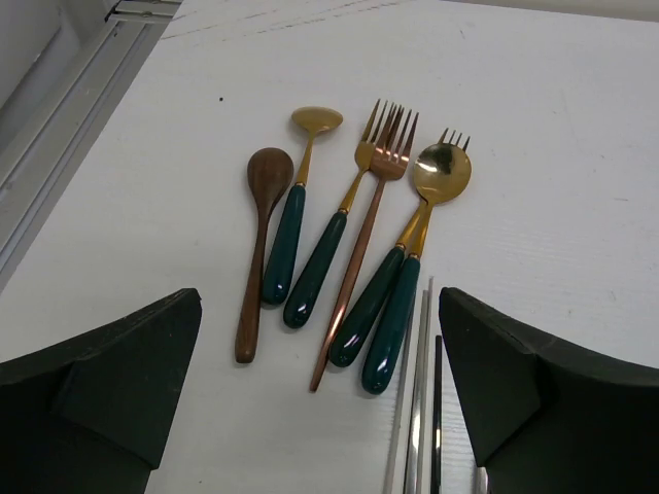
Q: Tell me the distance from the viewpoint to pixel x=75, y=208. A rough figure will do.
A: I'd say 27 cm.
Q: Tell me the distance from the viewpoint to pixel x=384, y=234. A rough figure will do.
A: I'd say 27 cm.
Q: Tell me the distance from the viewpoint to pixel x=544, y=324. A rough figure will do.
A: I'd say 24 cm.
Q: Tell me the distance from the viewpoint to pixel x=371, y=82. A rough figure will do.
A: I'd say 35 cm.
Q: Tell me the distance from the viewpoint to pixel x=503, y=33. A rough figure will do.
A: I'd say 41 cm.
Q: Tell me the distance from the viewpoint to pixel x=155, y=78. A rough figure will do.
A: I'd say 35 cm.
